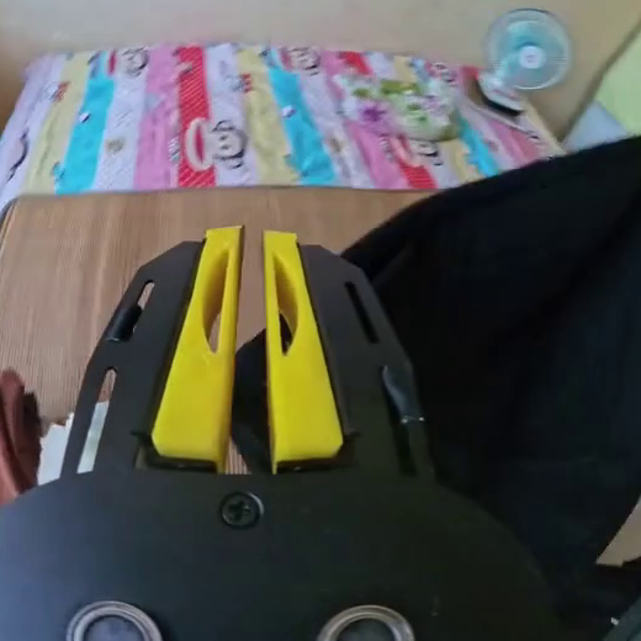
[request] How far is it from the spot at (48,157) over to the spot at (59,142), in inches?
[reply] 2.3 in
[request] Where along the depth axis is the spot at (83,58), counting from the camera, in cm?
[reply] 75.5 cm
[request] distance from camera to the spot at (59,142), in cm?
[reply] 64.4 cm
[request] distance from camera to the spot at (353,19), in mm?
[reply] 905 mm
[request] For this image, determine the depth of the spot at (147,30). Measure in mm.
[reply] 772 mm
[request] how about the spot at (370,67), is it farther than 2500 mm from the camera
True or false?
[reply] false
